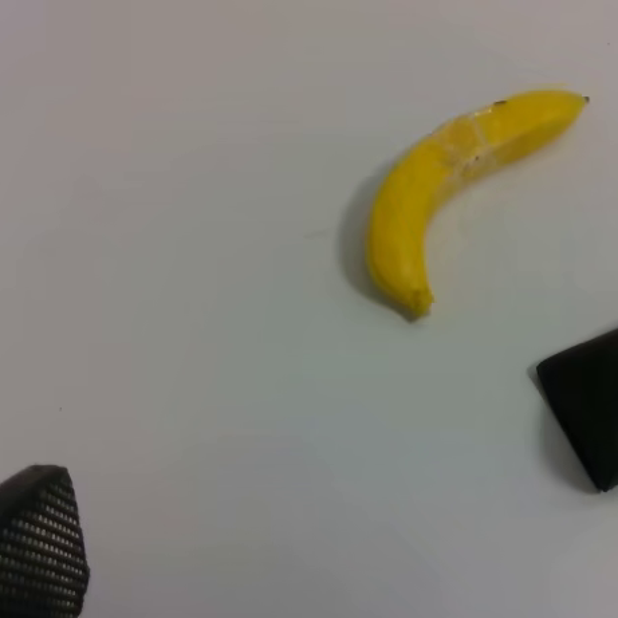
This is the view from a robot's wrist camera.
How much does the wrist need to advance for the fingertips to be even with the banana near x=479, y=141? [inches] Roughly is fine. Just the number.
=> 14
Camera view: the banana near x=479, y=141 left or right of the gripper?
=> right
